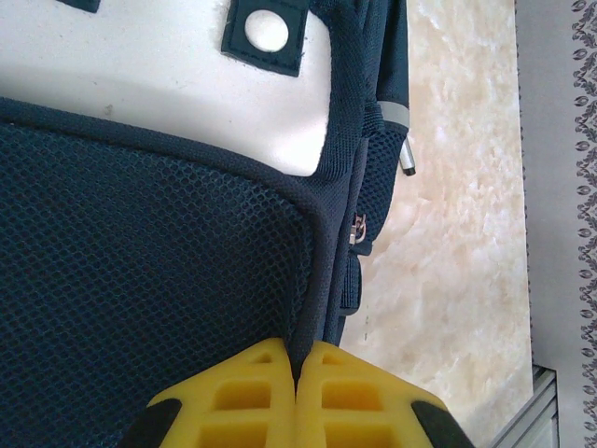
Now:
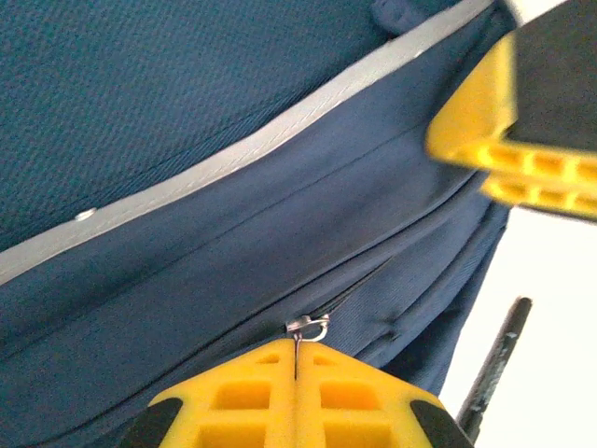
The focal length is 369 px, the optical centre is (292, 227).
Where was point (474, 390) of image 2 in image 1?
out of view
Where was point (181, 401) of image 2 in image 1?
on the gripper
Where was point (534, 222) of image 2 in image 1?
[373, 338]
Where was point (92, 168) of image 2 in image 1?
out of view
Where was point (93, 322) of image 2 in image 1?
out of view
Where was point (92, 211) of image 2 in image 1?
out of view
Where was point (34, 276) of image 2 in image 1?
out of view
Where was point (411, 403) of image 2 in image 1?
on the gripper
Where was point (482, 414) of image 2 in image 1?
out of view
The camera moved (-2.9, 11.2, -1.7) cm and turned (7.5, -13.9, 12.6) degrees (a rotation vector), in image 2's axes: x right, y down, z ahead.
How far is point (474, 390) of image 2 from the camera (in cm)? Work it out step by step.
Match in image 1: out of view, so can't triangulate
Estimated depth: about 23.8 cm
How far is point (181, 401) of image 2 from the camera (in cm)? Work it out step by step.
Match in image 1: it moves with the camera, so can't triangulate
Estimated depth: about 6.4 cm
